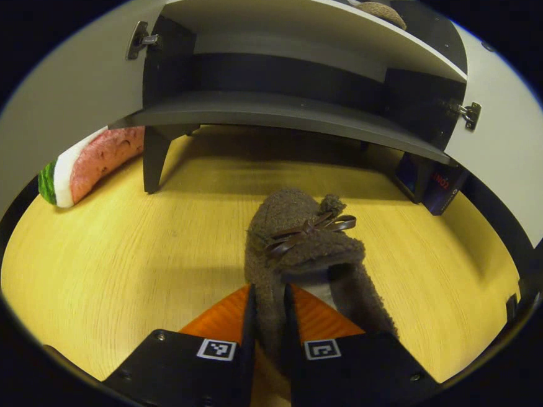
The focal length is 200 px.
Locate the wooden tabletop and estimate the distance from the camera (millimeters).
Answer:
(122, 260), 154 millimeters

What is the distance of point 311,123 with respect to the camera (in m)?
0.187

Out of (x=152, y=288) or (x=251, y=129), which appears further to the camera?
(x=251, y=129)

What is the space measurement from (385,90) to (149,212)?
590 mm

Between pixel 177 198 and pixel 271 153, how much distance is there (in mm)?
207

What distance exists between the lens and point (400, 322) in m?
0.135

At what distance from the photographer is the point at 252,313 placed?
0.103 meters

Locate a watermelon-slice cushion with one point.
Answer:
(85, 167)

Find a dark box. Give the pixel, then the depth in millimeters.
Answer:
(432,186), 288 millimeters

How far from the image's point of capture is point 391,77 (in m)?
0.332

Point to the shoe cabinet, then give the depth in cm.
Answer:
(283, 115), 18.1 cm

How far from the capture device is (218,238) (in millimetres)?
200

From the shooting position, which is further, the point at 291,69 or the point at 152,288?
the point at 291,69

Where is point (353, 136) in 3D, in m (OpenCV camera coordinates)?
(0.092, -0.086, 0.198)

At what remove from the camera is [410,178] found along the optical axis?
34.1cm

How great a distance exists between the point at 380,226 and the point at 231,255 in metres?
0.207

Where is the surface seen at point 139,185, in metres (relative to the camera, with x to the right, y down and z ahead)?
(-0.197, -0.032, 0.250)

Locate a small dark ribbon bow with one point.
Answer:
[308, 229]

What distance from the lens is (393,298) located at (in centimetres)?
16.0

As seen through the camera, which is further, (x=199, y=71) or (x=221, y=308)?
(x=199, y=71)

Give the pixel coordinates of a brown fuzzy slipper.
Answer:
(302, 254)

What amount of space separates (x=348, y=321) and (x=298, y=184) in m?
0.241

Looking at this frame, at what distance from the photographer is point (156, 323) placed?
4.53 inches
